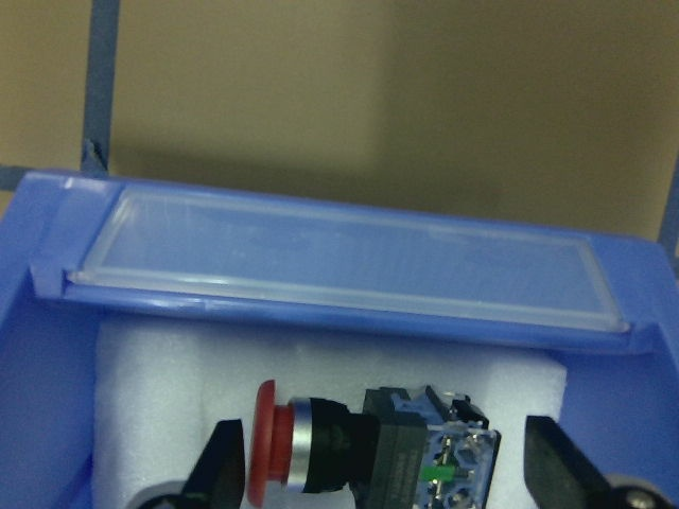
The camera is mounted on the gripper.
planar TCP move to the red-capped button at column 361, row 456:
Left 0.7 cm / down 0.5 cm
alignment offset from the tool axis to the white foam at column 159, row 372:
Left 7.8 cm / up 1.4 cm
